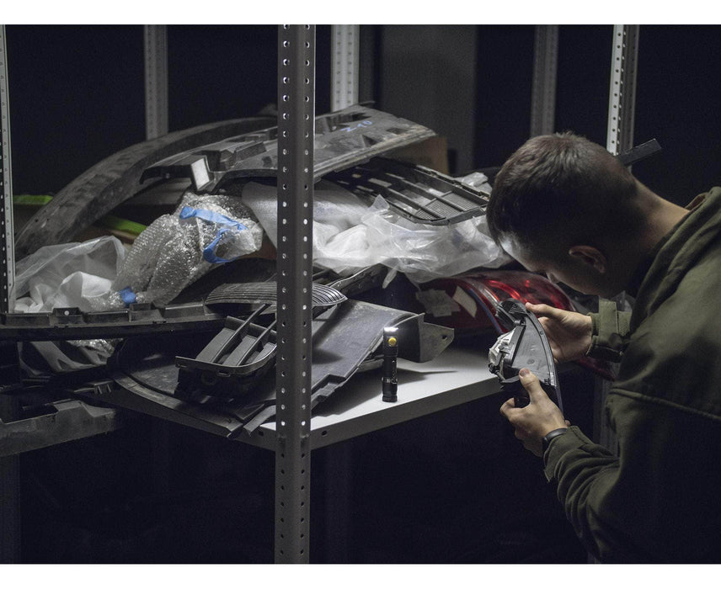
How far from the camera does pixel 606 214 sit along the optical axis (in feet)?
3.90

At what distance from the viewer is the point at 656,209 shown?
1193 mm

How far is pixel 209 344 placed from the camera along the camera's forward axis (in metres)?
1.49

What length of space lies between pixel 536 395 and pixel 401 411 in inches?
10.6

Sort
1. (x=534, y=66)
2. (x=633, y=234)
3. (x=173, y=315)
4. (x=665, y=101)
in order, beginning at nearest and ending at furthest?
1. (x=633, y=234)
2. (x=173, y=315)
3. (x=665, y=101)
4. (x=534, y=66)

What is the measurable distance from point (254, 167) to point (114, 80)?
38.9 inches

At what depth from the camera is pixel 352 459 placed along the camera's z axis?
7.61 ft

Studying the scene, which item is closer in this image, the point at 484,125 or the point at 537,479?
the point at 537,479

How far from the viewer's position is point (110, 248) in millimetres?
1912

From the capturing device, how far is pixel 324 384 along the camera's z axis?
4.82 feet

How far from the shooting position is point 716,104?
2229 millimetres

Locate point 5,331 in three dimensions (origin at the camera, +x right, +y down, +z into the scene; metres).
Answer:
(-0.65, 0.07, 1.45)

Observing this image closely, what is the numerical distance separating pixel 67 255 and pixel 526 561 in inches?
56.7

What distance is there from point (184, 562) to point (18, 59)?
1504 millimetres

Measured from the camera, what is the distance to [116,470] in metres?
2.18

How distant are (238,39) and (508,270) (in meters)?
1.33

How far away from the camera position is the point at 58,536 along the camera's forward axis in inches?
75.1

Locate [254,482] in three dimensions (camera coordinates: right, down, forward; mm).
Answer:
(-314, 559, 2359)

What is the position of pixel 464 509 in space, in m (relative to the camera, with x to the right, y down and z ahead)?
(0.29, 0.59, 2.19)

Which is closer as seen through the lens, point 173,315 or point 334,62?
point 173,315

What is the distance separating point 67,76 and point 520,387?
176cm

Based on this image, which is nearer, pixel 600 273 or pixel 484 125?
pixel 600 273

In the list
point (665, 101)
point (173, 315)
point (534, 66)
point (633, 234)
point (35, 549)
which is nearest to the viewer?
point (633, 234)
